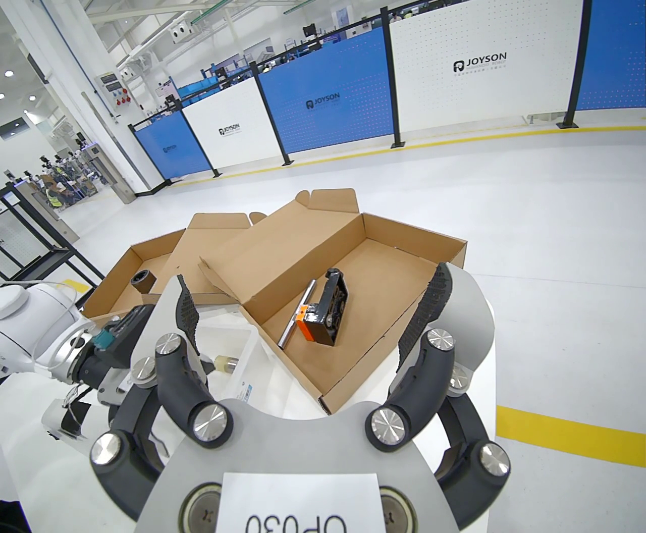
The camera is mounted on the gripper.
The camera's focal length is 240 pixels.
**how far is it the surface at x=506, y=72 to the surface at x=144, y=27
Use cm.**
643 centimetres

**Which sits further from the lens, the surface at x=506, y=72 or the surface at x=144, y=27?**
The surface at x=144, y=27

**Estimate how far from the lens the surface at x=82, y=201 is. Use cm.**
499 centimetres

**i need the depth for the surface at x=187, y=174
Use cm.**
403 centimetres

